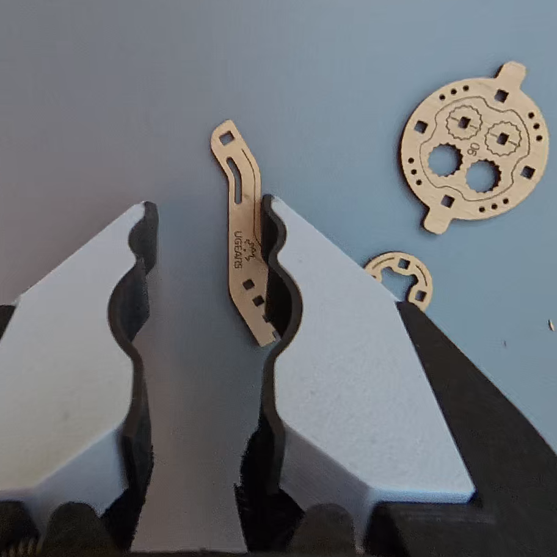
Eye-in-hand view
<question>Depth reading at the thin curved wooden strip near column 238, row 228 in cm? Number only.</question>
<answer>15.4</answer>
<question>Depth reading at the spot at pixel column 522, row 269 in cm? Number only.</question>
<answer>16.0</answer>
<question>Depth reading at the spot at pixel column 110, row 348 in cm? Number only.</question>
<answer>8.2</answer>
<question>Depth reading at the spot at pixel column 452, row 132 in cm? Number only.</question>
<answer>15.1</answer>
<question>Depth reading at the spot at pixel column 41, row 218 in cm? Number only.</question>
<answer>15.4</answer>
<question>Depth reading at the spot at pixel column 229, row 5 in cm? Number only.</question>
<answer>14.6</answer>
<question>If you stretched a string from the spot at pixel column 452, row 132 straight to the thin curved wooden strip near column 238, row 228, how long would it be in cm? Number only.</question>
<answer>6.9</answer>
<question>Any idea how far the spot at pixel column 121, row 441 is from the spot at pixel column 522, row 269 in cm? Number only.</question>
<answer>13.3</answer>
